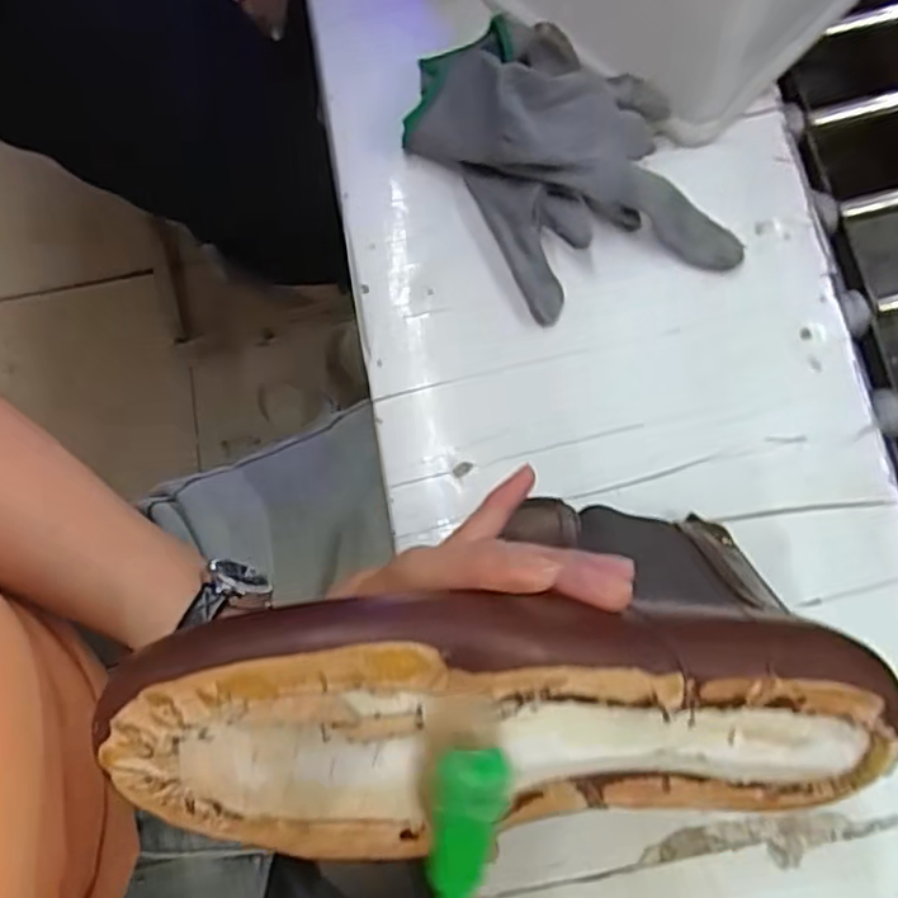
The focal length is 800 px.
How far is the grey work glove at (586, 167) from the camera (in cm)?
39.4
